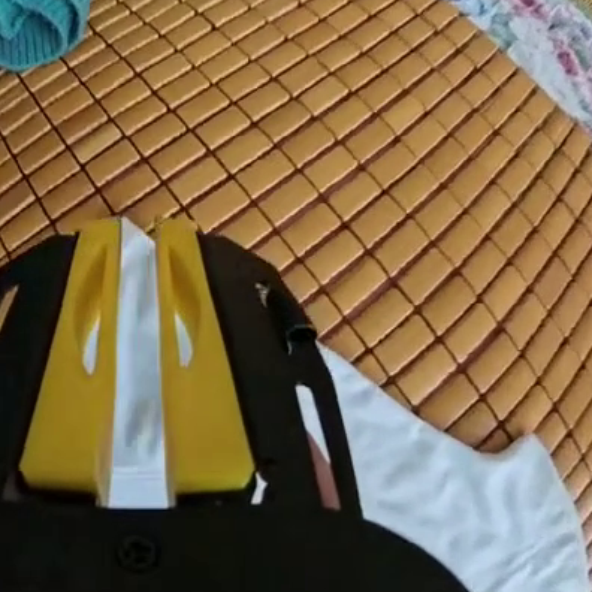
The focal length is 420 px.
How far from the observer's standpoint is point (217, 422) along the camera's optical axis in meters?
0.070

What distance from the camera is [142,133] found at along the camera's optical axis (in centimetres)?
26.1

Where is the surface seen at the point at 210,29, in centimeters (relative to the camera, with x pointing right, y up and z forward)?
(-5.6, 21.2, 28.8)

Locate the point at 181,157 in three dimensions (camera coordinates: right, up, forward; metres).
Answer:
(-0.073, 0.092, 0.262)

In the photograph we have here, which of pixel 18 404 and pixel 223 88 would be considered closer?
pixel 18 404

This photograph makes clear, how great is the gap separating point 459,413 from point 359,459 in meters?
0.069

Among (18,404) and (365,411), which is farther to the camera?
(365,411)

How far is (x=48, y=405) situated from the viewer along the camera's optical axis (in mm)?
62

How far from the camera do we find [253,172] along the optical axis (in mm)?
268

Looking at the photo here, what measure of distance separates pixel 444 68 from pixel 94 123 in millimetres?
283

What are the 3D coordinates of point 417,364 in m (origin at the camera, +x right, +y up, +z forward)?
(0.076, -0.042, 0.263)

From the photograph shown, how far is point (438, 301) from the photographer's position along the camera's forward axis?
0.271 m

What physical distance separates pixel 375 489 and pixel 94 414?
218mm

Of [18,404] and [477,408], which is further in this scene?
[477,408]

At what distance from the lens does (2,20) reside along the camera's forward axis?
221mm

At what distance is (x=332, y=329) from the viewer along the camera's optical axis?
258 mm

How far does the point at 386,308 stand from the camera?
266 mm

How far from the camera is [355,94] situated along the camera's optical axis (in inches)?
11.55

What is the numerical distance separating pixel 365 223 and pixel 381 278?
0.120 feet

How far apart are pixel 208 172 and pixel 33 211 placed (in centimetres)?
12.5

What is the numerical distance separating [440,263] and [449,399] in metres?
0.083
